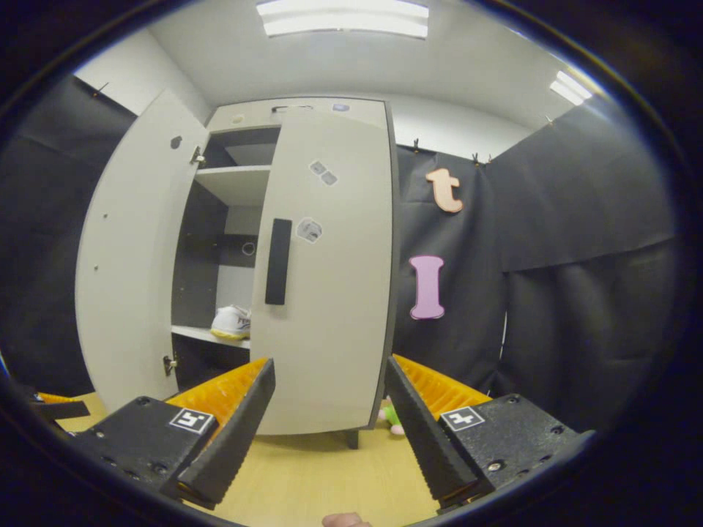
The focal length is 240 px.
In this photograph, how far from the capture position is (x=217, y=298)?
67.5 cm

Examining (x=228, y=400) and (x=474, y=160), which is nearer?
(x=228, y=400)

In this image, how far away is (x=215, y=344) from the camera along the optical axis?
633mm

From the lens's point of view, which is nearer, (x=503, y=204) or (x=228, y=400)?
(x=228, y=400)

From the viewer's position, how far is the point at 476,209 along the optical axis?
106.2 cm

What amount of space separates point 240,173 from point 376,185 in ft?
1.089

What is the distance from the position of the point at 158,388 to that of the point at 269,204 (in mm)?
531

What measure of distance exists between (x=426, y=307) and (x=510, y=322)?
0.469 m

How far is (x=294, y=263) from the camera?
416 mm

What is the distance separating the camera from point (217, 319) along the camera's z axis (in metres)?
0.388

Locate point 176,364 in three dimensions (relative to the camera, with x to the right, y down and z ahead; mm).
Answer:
(-418, 281, 404)

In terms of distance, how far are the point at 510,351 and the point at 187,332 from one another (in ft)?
4.199

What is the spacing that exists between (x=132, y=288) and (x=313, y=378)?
0.406 m

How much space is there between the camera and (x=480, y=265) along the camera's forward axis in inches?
39.46

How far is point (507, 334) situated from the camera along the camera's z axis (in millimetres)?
916

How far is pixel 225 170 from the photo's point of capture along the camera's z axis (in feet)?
1.566

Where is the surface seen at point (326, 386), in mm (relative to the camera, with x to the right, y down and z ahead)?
(-41, 271, 400)

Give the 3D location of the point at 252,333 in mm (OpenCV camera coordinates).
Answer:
(-181, 147, 388)

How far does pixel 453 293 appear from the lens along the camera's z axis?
38.59 inches

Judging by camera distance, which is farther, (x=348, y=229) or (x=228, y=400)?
(x=348, y=229)

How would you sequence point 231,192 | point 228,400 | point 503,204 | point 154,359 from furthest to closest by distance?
point 503,204 > point 231,192 > point 154,359 > point 228,400

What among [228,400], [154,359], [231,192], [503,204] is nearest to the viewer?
[228,400]

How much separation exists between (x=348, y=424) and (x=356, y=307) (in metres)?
0.306
